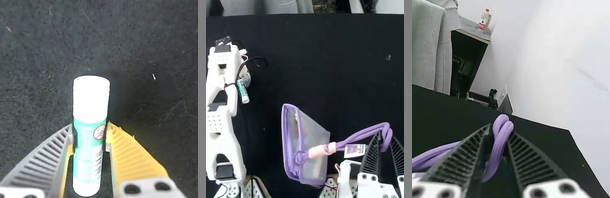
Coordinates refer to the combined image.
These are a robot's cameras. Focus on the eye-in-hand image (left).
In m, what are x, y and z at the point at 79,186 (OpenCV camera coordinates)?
(-0.015, 0.065, 0.142)

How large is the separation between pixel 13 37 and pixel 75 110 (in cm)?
5.6

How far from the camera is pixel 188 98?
12.8 cm

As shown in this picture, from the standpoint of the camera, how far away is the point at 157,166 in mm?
91

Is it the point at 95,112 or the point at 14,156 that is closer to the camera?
the point at 95,112

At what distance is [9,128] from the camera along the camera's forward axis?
13.8cm

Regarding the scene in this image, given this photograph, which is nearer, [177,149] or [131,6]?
[131,6]

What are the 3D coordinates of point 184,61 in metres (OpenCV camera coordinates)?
(0.052, -0.023, 0.118)

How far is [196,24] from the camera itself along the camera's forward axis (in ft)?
0.355

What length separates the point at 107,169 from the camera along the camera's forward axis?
157 mm

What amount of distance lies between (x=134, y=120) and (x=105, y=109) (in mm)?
32

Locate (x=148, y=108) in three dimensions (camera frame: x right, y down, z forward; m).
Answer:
(0.034, 0.006, 0.131)

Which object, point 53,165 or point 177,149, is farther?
point 177,149

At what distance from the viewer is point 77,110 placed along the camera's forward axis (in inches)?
4.39

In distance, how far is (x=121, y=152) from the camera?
103 mm

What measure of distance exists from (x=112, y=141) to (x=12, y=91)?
7.3 cm

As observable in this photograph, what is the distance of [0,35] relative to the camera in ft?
0.363

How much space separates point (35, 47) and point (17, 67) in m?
0.018

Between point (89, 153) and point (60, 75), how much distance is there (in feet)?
0.174

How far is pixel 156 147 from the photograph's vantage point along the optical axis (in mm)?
147

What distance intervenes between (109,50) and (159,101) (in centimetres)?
4.9
